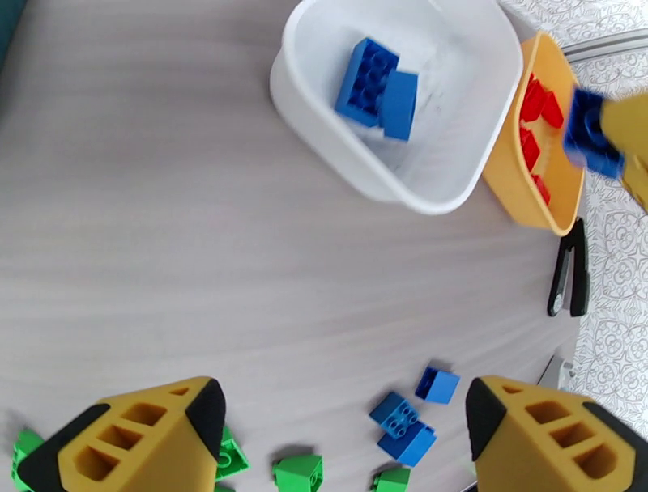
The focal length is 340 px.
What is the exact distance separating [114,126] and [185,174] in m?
0.059

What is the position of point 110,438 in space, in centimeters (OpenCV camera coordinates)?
(-4.9, 4.4, 5.0)

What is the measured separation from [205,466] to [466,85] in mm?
352

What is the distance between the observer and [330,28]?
0.229 meters

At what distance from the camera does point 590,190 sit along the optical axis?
0.519m

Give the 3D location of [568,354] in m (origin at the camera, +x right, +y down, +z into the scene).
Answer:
(0.434, 0.216, 0.490)

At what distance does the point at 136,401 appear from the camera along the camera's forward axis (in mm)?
67

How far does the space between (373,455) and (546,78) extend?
51.5 cm

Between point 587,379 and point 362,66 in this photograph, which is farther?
point 587,379

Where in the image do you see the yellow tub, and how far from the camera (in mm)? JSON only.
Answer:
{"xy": [507, 167], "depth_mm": 270}

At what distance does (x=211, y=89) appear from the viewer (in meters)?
0.195

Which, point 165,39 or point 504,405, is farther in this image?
point 165,39

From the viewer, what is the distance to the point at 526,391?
7.3cm

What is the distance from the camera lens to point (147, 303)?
0.182 meters

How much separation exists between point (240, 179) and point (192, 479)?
0.583ft

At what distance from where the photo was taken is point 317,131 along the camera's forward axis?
192mm

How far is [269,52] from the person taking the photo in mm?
212

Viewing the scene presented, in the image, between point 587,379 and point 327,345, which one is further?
point 587,379
